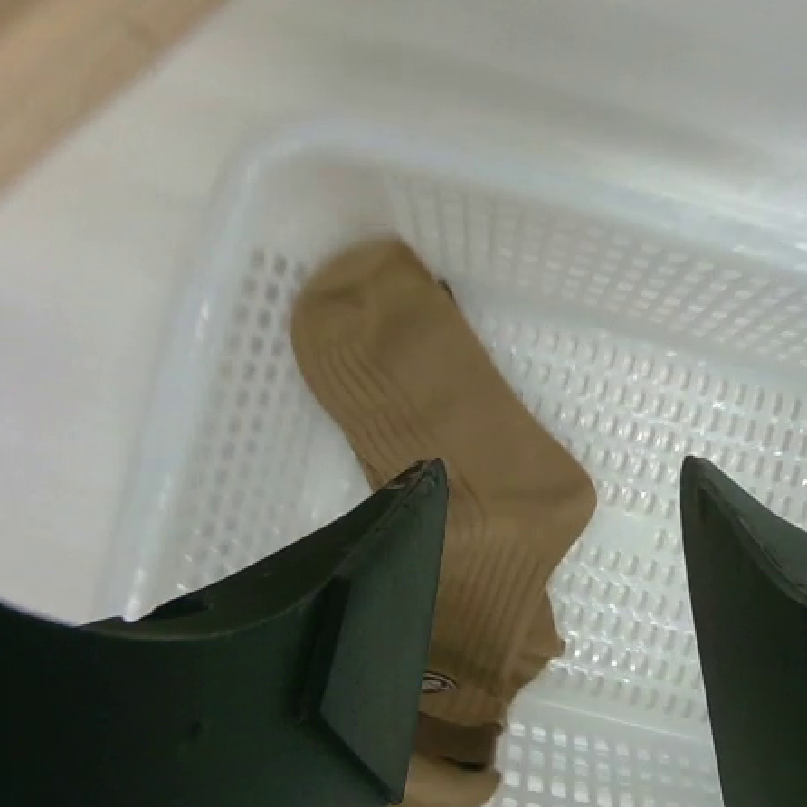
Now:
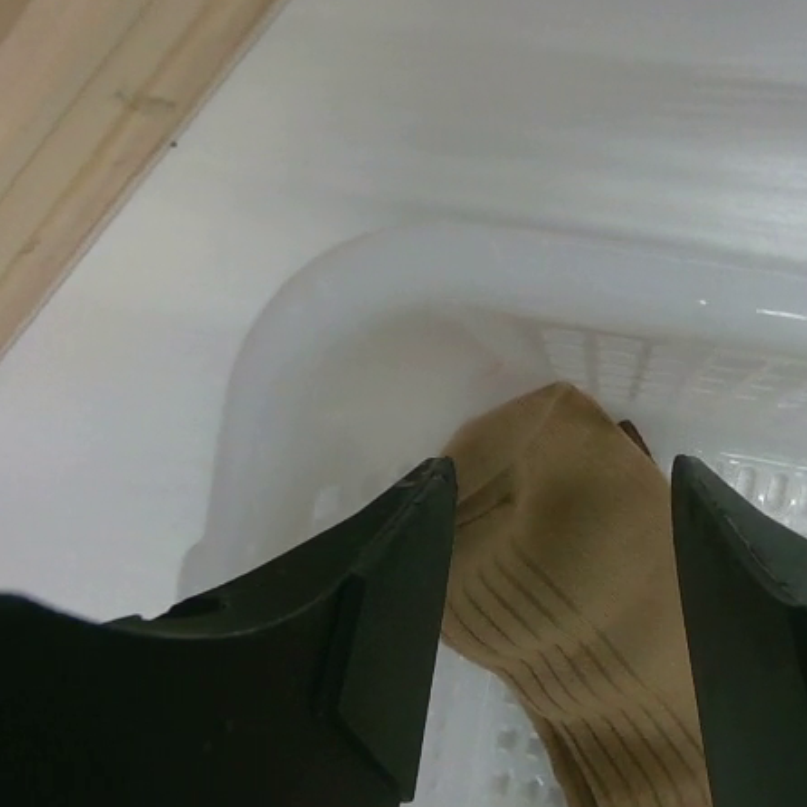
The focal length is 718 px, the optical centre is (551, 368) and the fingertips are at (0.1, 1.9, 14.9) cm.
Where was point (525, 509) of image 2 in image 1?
[374, 323]
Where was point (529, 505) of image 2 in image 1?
[377, 321]
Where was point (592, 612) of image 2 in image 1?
[411, 395]
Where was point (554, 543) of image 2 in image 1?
[390, 349]
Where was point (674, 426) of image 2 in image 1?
[475, 288]
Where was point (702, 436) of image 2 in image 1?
[492, 298]
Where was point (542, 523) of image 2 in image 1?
[383, 335]
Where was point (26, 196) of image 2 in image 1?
[48, 80]
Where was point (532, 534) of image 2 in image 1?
[376, 341]
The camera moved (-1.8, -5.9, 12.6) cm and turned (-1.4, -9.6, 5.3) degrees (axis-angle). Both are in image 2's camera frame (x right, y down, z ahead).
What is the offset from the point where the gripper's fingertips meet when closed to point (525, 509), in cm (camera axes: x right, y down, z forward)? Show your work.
In image 1: (374, 323)
Lens distortion: small
With the camera's turn undone = (374, 323) rotated by (1.4, 9.6, -5.3) degrees = (493, 317)
Disparity in y = 317 − 509 = -192 px
Pixels from centre = 317 − 368 = -51 px
Depth = (focal length × move down − pixels from centre × move ahead) ÷ disparity = (718 × (-5.9) − (-51) × 12.6) ÷ (-192) = (-4236.2 − (-642.6)) ÷ (-192) = -3593.6 ÷ (-192) = 18.7 cm
Right of the camera = (x − centre x) × depth ÷ focal length = (525 − 551) × 18.7 ÷ 718 = -0.7 cm
Down from the camera = (y − centre y) × depth ÷ focal length = (509 − 368) × 18.7 ÷ 718 = 3.7 cm
From the fingertips = (right, down, depth) − fingertips = (-0.7, 3.7, 18.7) − (0.1, 1.9, 14.9) = (-0.8, 1.8, 3.8) cm
Between the fingers? no
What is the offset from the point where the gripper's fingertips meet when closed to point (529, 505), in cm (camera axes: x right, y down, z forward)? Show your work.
In image 1: (377, 321)
Lens distortion: small
With the camera's turn undone = (377, 321) rotated by (1.4, 9.6, -5.3) degrees = (496, 315)
Disparity in y = 315 − 505 = -190 px
Pixels from centre = 315 − 368 = -53 px
Depth = (focal length × move down − pixels from centre × move ahead) ÷ disparity = (718 × (-5.9) − (-53) × 12.6) ÷ (-190) = (-4236.2 − (-667.8)) ÷ (-190) = -3568.4 ÷ (-190) = 18.8 cm
Right of the camera = (x − centre x) × depth ÷ focal length = (529 − 551) × 18.8 ÷ 718 = -0.6 cm
Down from the camera = (y − centre y) × depth ÷ focal length = (505 − 368) × 18.8 ÷ 718 = 3.6 cm
From the fingertips = (right, down, depth) − fingertips = (-0.6, 3.6, 18.8) − (0.1, 1.9, 14.9) = (-0.7, 1.7, 3.9) cm
Between the fingers? no
